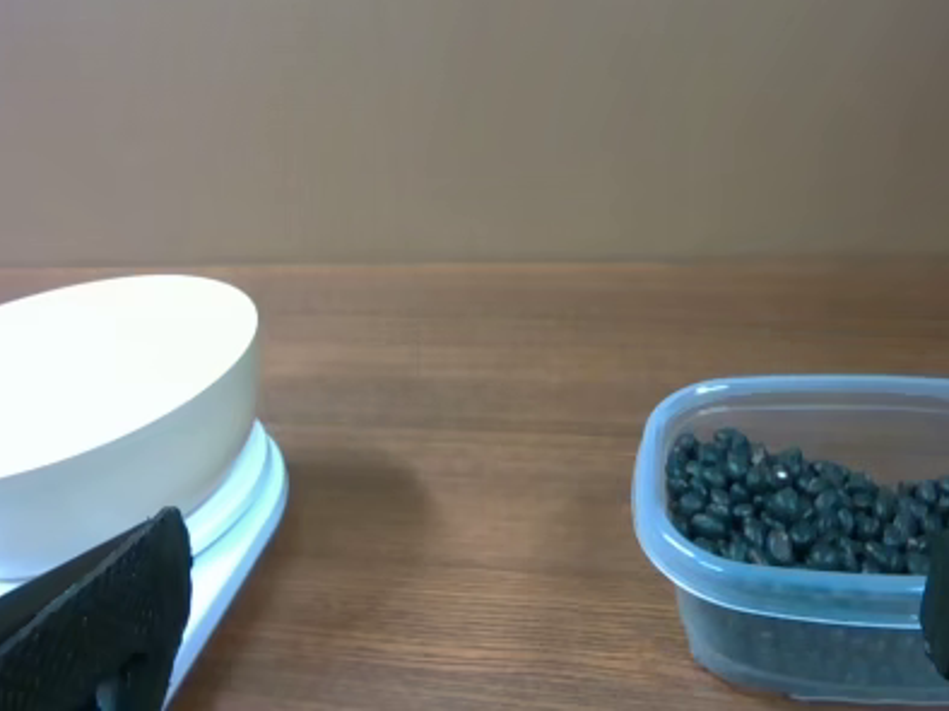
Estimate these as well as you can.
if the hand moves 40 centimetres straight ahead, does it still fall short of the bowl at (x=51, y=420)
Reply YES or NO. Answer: NO
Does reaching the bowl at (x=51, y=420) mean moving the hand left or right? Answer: My answer: left.
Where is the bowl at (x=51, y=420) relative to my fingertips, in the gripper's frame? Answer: You'd move 24.8 centimetres to the left, 14.4 centimetres down and 23.2 centimetres forward.
